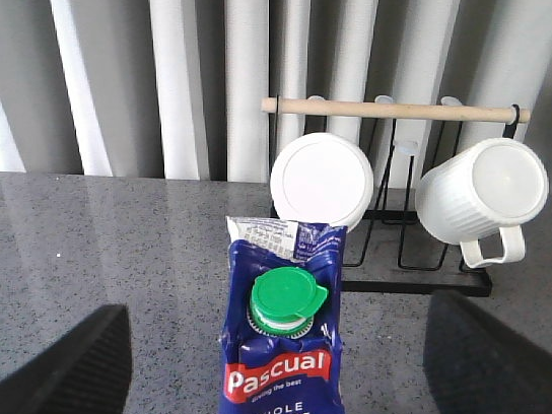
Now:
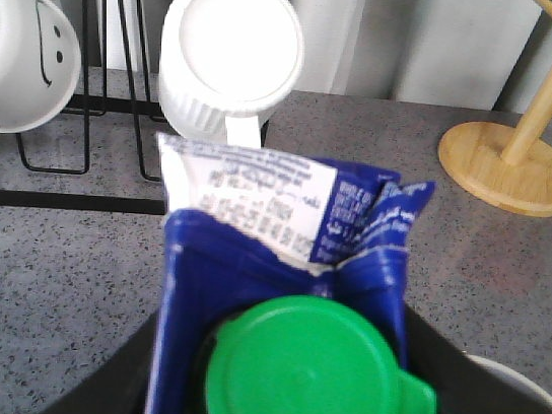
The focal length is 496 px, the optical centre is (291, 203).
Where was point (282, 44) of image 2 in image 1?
[534, 178]
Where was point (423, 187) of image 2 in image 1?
moved
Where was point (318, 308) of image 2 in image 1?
moved
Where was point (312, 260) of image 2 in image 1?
moved
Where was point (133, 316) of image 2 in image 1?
hidden
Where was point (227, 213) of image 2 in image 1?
moved
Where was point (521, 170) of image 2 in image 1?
out of view
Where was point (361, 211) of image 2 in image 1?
moved
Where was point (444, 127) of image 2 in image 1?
out of view
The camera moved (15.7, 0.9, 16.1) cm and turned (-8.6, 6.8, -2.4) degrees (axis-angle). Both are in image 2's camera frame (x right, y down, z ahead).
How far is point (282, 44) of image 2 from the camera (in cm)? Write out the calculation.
In image 1: (534, 178)
Lens distortion: small
Without the rotation = (534, 178) rotated by (8.6, -6.8, 2.4) degrees = (470, 114)
Disparity in x = 470 - 282 = 188 px
Pixels from centre = 470 - 291 = 179 px
Depth = (focal length × move right - pixels from centre × move ahead) / disparity = (496 × 15.7 - 179 × 16.1) / 188 = (7787.2 - 2881.9) / 188 = 4905.3 / 188 = 26.1 cm
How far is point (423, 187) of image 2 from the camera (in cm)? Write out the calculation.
In image 1: it moved, so can't triangulate
Depth ≈ 8.8 cm
